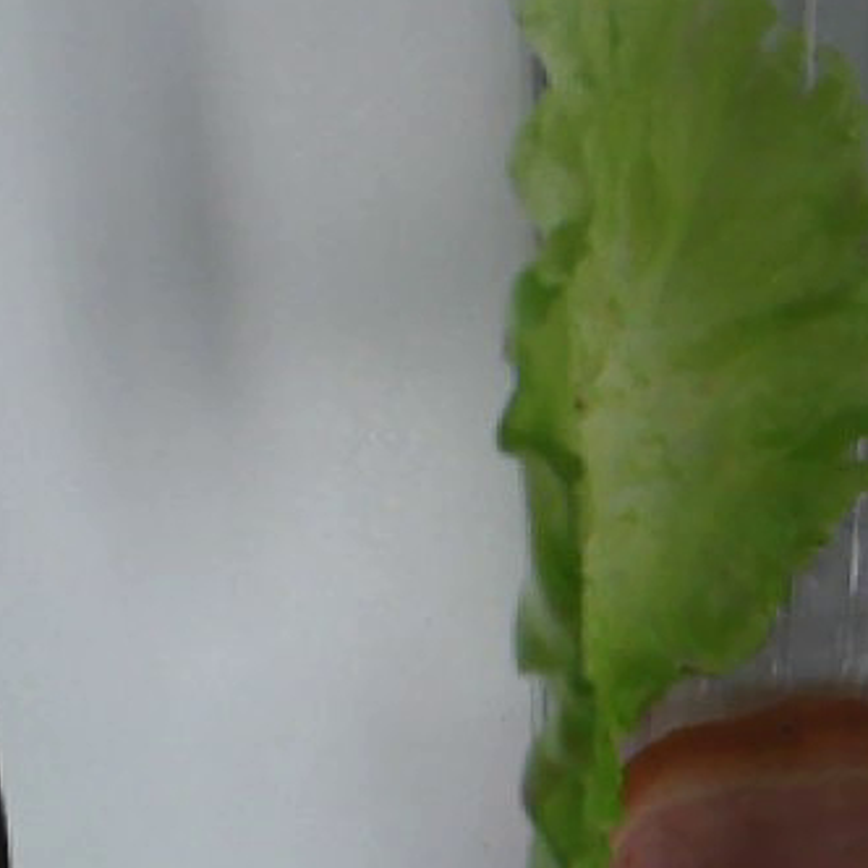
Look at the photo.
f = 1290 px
Tell me whether the jaws would still fall short of the lettuce near x=709, y=383 once pushed 0.1 m along their axis.
Answer:
No
Say whether the arm needs to shift left or right to align with the lettuce near x=709, y=383.
Answer:
right
gripper cam: up or down to line up with the lettuce near x=709, y=383?
Answer:
up
